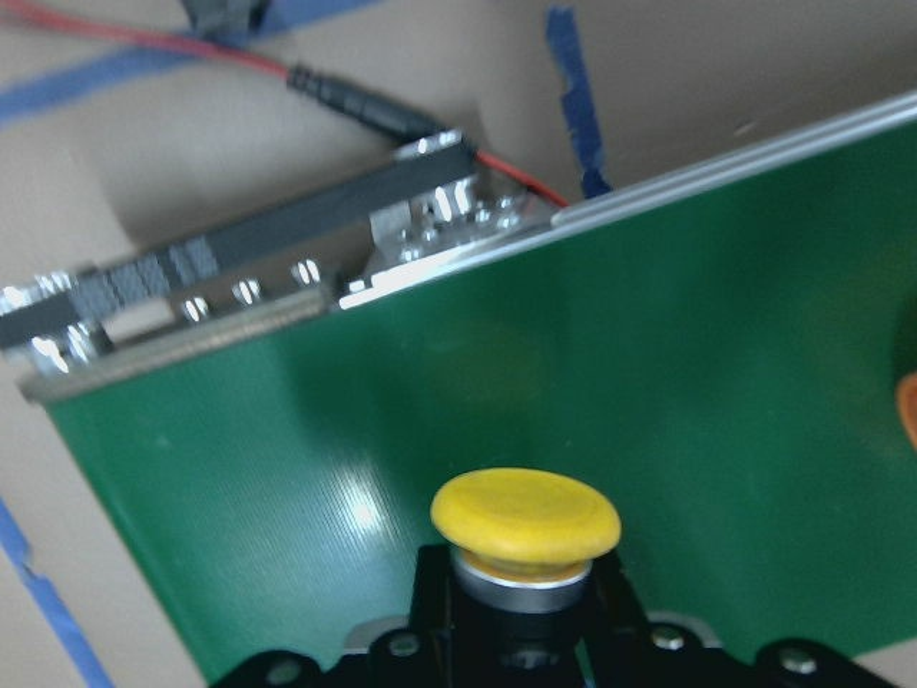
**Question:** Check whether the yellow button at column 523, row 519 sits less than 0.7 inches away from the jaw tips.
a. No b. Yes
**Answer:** a. No

